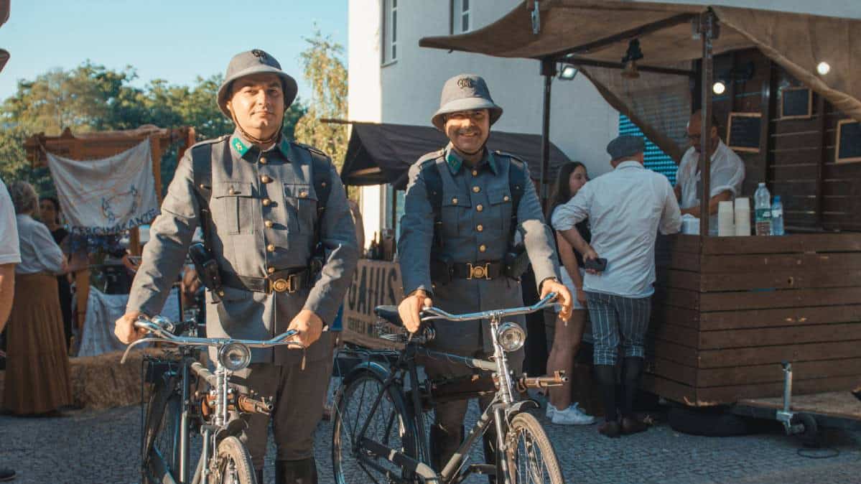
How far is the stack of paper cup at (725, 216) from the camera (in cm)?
740.6
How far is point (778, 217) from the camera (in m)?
7.53
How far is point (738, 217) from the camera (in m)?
7.29
